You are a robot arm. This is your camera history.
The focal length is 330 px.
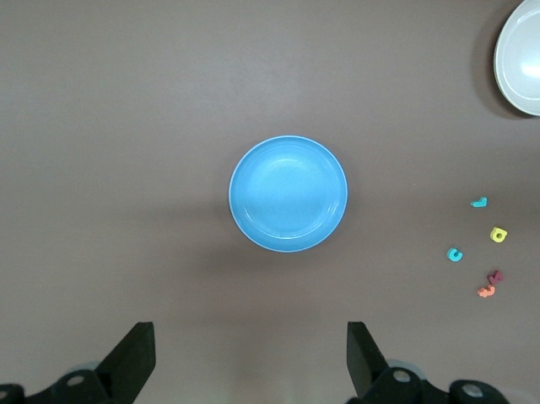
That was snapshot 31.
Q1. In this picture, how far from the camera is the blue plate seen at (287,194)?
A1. 22.1 inches

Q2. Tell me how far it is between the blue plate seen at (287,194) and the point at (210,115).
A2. 7.2 inches

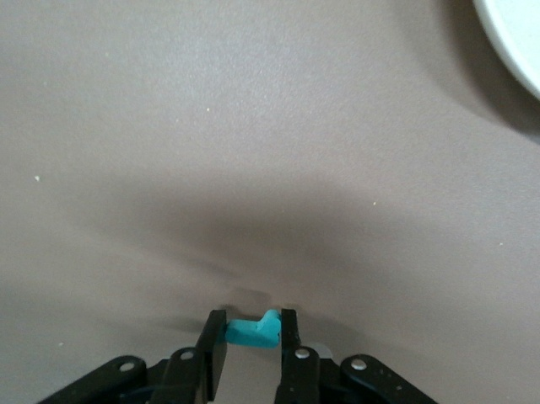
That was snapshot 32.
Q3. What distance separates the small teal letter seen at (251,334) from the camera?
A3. 5.8 inches

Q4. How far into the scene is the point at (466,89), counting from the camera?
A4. 5.9 inches

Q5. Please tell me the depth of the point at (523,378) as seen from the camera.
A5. 7.1 inches

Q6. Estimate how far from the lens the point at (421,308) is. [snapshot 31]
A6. 24.8 inches

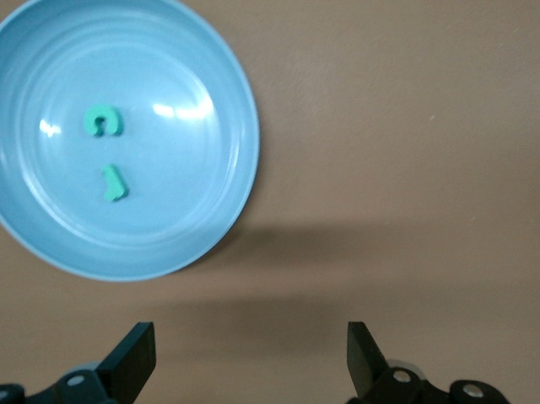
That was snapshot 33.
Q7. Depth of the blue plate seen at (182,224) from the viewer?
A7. 9.6 inches

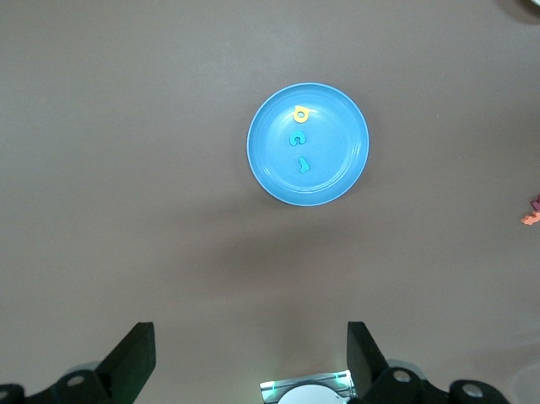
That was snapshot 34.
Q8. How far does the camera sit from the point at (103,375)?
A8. 4.4 inches

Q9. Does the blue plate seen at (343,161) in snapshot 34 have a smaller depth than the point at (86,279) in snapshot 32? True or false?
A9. false

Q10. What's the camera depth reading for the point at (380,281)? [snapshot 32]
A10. 6.5 inches

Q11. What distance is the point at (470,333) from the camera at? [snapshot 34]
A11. 25.8 inches

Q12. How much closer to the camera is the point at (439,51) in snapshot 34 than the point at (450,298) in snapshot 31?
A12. 4.4 inches

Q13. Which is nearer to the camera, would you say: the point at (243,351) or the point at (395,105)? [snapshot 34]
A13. the point at (395,105)

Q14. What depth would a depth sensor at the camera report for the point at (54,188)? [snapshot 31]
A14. 21.3 inches

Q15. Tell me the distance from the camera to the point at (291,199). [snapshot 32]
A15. 6.2 inches

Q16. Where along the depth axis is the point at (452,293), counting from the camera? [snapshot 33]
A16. 10.2 inches

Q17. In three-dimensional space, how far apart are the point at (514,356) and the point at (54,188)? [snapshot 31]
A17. 36.8 inches

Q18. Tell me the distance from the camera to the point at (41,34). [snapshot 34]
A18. 19.5 inches

